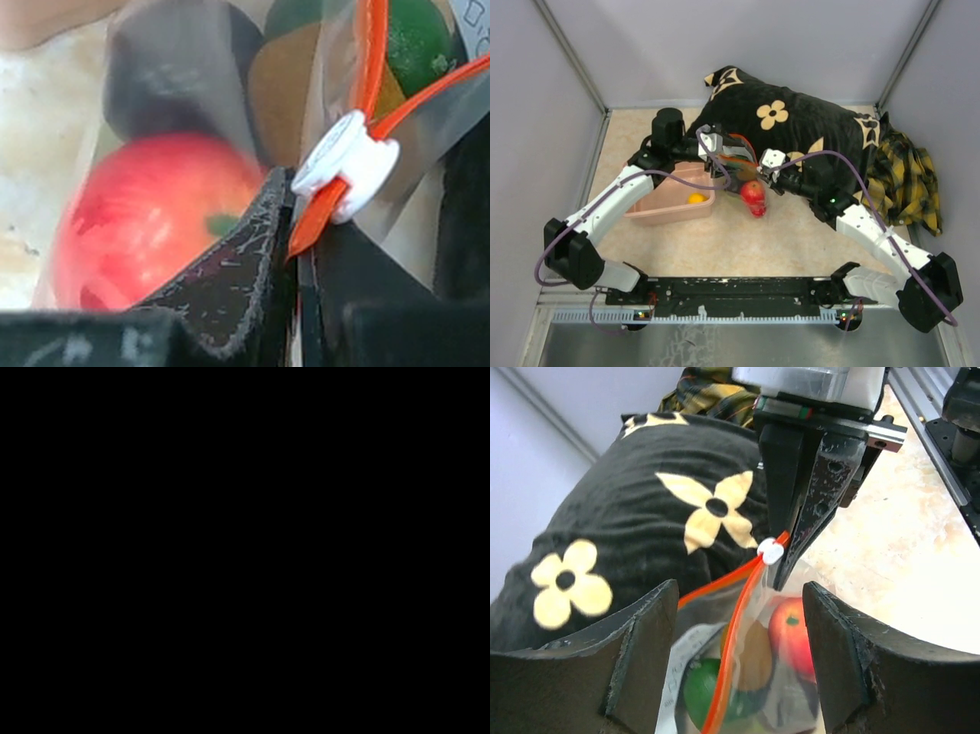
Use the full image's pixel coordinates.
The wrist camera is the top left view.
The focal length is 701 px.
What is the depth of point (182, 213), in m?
0.210
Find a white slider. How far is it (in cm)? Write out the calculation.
Pixel: (344, 161)
Edge pixels: (316, 144), (377, 191)
Size in pixels = √((377 - 316)² + (191 - 144)²) = 77 px
Physical size ≈ 1.2 cm
Depth = focal length · physical size / size in pixels = 701 · 1.2 / 77 = 10.9 cm
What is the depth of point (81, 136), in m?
0.353
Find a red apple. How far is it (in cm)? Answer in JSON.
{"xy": [148, 214], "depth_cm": 21.0}
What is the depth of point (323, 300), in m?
0.081
